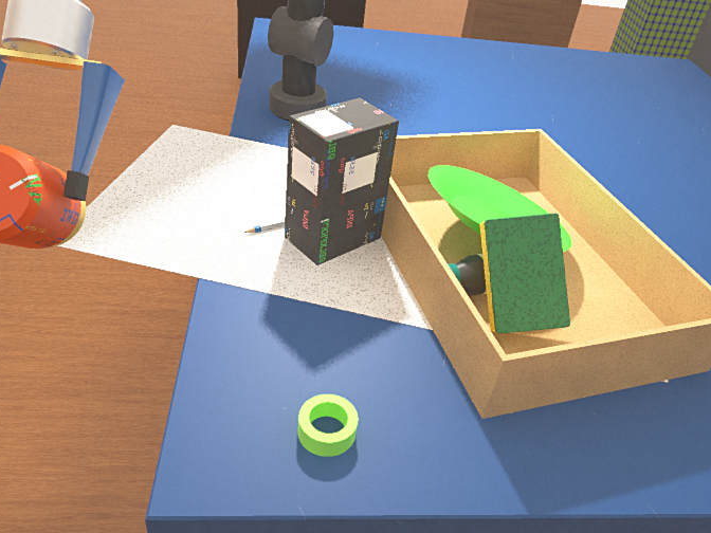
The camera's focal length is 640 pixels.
the jar @ (11, 199) depth value: 498 mm
the box @ (338, 178) depth value: 645 mm
the sponge @ (525, 273) depth value: 616 mm
the point at (317, 239) depth value: 682 mm
the point at (511, 175) depth value: 894 mm
the point at (558, 442) depth value: 548 mm
